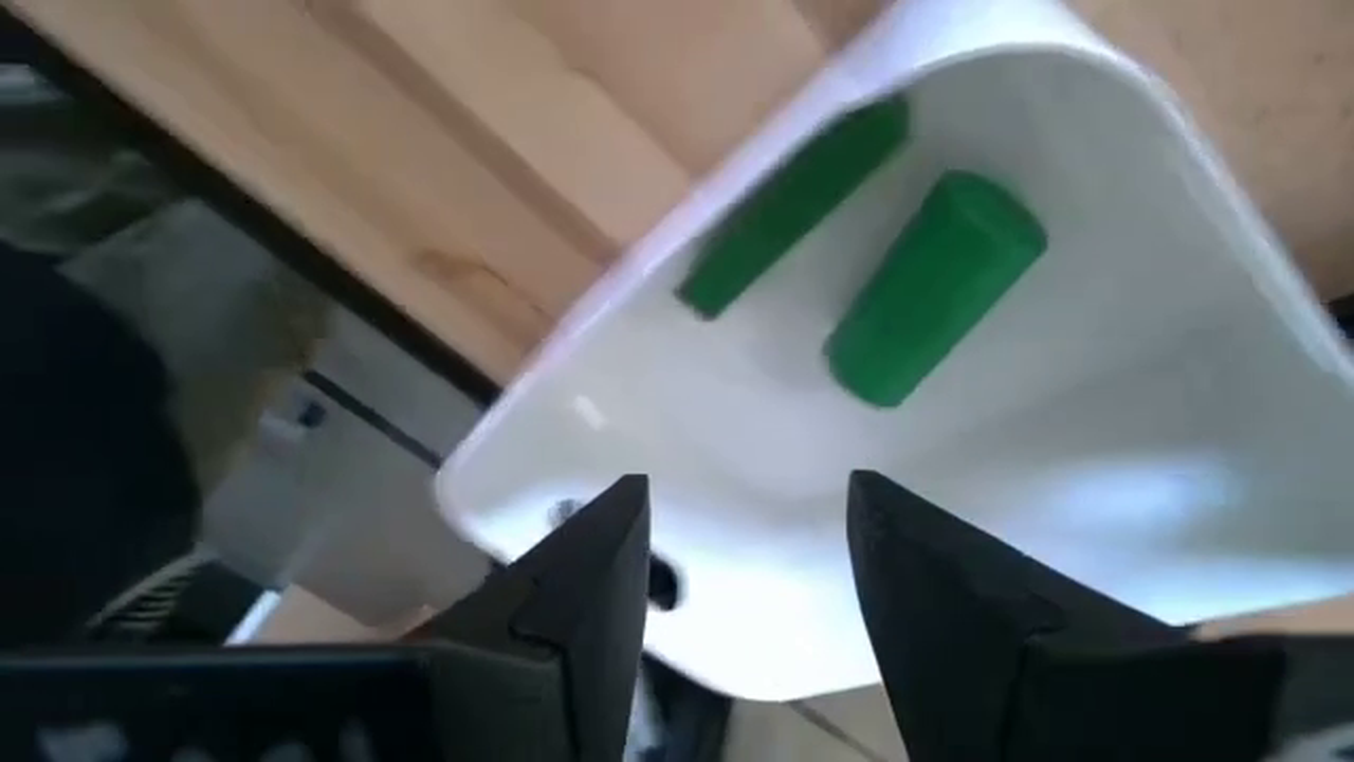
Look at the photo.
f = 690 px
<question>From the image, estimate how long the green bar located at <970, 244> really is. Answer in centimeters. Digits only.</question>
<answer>6.6</answer>
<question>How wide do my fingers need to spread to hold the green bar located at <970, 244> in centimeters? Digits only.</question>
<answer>3.0</answer>
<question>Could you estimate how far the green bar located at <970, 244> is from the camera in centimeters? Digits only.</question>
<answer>16.9</answer>
